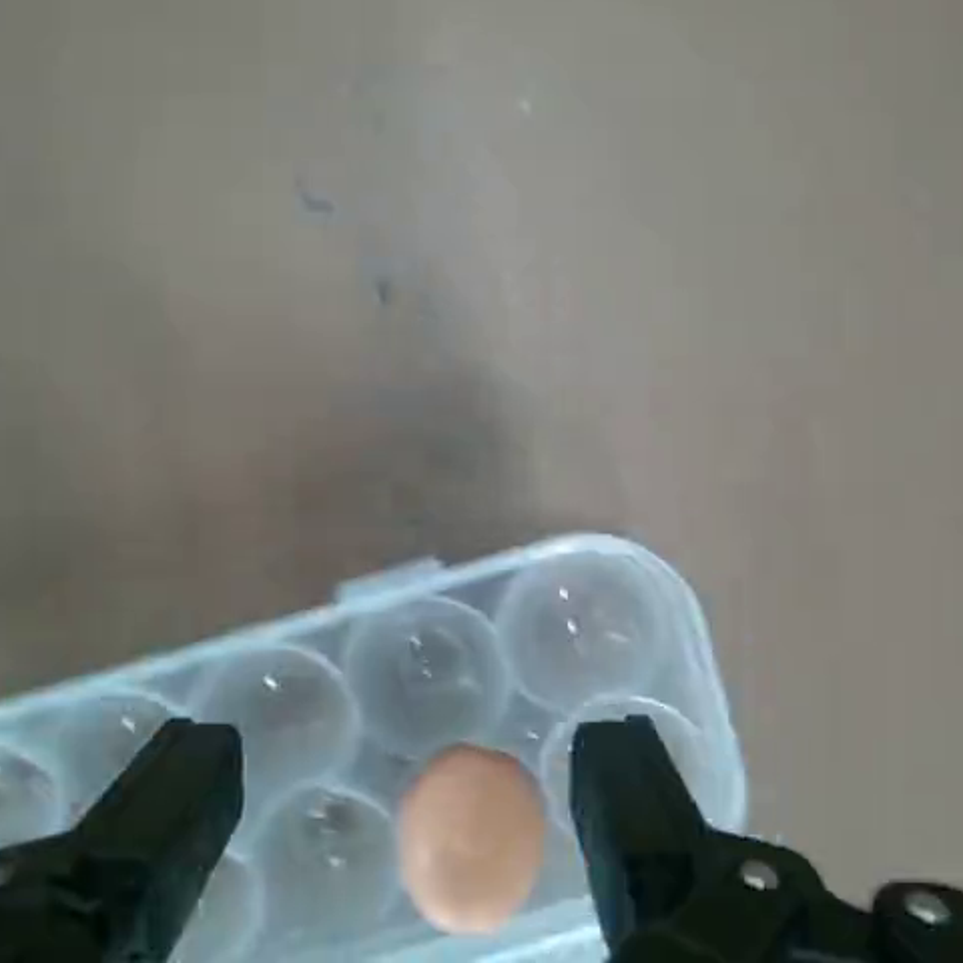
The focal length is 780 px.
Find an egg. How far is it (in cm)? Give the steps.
Location: (470, 813)
Opposite edges: (400, 839), (542, 839)
Size in the image = 542 - 400 = 142 px
True size ≈ 4.1 cm
Distance = focal length * true size / size in the image = 780 * 4.1 / 142 = 22.5 cm
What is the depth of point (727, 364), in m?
0.245
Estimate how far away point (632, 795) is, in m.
0.108
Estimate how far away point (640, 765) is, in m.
0.116
